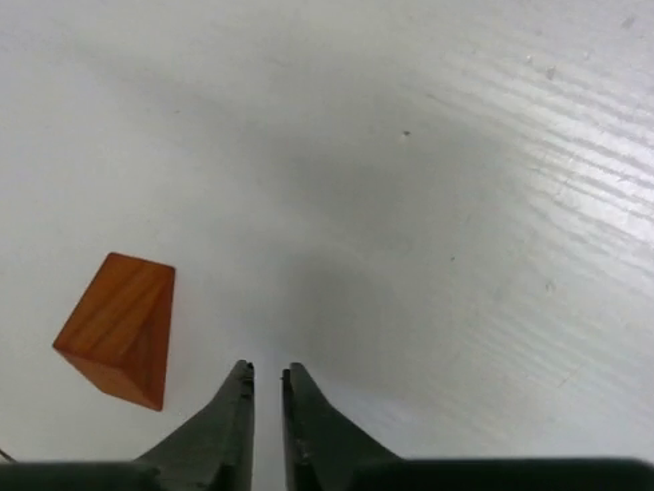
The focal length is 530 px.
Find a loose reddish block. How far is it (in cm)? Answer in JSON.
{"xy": [118, 331], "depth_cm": 17.8}
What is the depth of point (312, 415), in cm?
10.2
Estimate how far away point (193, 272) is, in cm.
18.5
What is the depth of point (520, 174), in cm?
14.3
